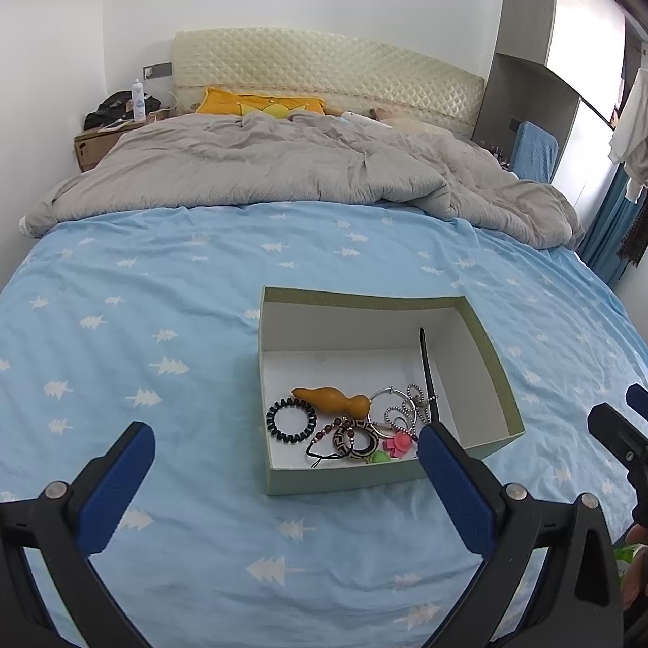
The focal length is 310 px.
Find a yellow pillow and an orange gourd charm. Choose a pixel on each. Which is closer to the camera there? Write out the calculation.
Yellow pillow: pixel (220, 101), depth: about 115.1 cm
Orange gourd charm: pixel (327, 399), depth: about 32.8 cm
Compare the depths: 32.8 < 115.1
Answer: orange gourd charm
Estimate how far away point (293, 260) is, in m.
0.506
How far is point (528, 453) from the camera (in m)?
0.304
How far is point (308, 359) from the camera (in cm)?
37.8
